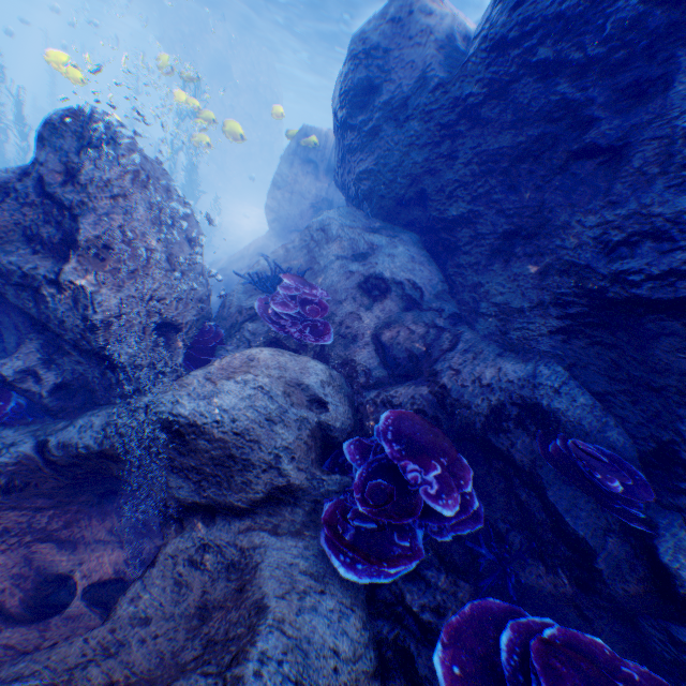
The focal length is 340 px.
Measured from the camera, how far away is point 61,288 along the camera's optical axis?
362 centimetres

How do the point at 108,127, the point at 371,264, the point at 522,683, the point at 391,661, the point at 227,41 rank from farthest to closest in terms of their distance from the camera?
the point at 227,41, the point at 371,264, the point at 108,127, the point at 391,661, the point at 522,683

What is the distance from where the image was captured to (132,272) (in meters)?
4.04

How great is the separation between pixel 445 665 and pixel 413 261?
5125 millimetres

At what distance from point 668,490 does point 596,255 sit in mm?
2272

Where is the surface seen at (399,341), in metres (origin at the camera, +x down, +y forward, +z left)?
(-0.02, 5.14, -0.84)

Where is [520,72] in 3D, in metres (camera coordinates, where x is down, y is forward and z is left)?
(-3.21, 4.07, -2.11)

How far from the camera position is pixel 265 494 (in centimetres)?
322

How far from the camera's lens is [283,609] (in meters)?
2.44

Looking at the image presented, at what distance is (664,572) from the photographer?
2707 millimetres

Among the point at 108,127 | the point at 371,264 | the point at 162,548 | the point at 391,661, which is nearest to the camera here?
the point at 391,661

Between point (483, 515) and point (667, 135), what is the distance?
13.7 feet

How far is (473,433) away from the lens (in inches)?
160

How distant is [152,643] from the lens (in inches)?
99.7

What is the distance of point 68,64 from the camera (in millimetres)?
9492

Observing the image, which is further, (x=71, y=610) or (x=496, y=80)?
(x=496, y=80)

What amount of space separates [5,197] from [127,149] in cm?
133

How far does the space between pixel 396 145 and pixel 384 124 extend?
1.77 feet

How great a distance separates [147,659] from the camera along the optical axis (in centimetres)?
239

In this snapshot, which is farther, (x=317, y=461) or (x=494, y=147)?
(x=494, y=147)

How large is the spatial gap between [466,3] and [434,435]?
60.7 ft

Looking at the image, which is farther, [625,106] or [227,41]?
[227,41]

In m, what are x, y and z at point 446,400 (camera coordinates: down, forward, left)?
(0.70, 4.21, -1.27)
